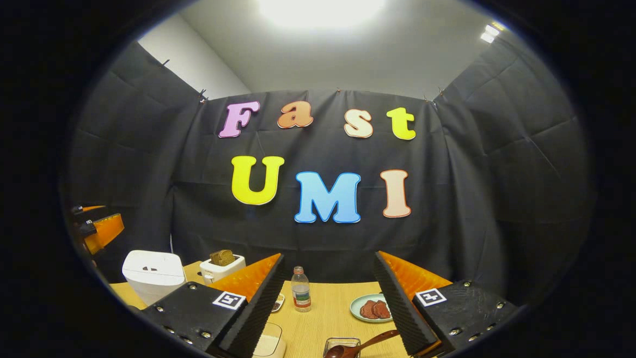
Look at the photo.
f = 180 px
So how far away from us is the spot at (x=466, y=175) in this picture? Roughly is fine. 67 cm
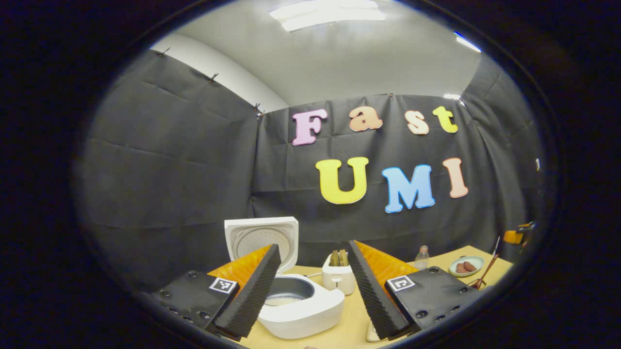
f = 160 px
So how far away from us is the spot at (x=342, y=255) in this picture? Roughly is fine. 58 cm
